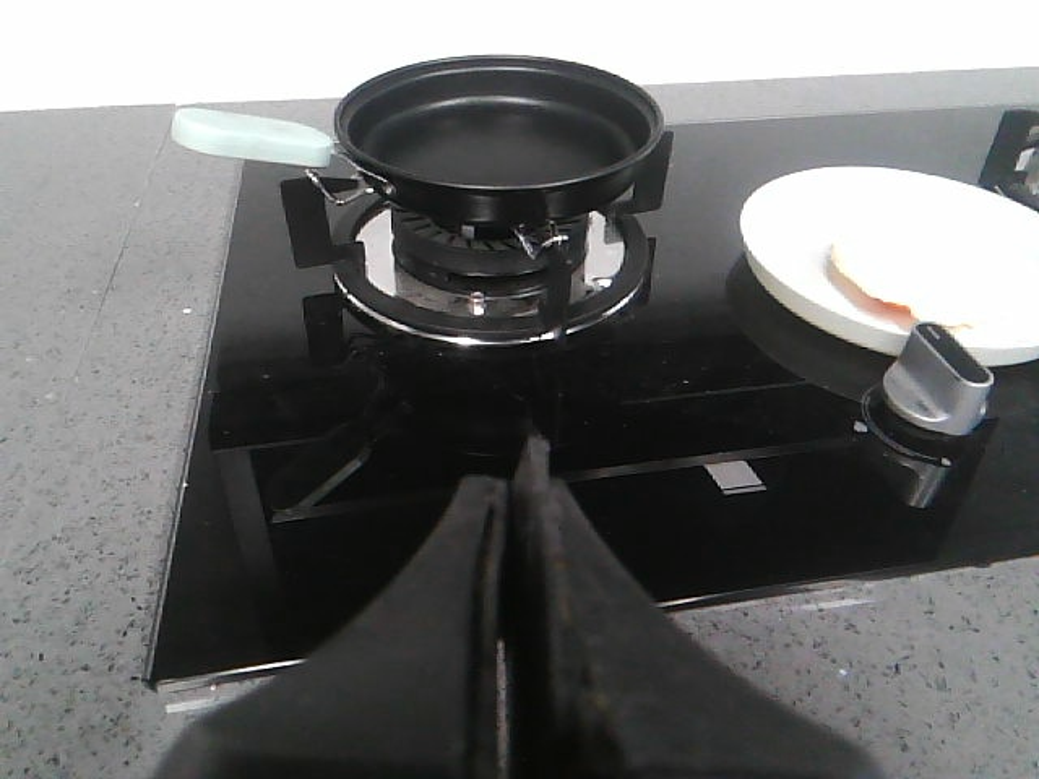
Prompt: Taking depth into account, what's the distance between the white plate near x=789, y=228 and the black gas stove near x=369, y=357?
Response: 260 mm.

